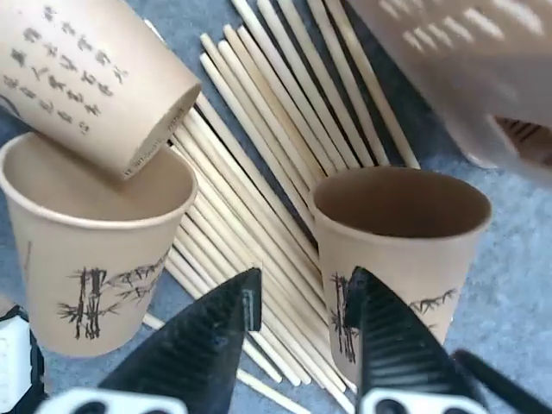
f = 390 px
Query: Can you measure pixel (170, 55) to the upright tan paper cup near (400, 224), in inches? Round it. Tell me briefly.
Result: My estimate is 5 in.
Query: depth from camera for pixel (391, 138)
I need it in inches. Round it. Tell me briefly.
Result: Maybe 8 in.
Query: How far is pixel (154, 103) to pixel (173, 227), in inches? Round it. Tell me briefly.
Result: Around 2 in, point to point.
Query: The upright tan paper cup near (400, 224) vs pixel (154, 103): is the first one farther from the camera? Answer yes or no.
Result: Yes.
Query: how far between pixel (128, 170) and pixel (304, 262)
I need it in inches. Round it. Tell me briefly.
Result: About 4 in.
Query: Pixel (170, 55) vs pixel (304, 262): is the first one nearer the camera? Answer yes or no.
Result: Yes.
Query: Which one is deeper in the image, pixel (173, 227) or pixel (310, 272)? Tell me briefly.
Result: Pixel (310, 272) is further away.
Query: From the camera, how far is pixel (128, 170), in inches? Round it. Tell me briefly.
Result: 6 in, roughly.
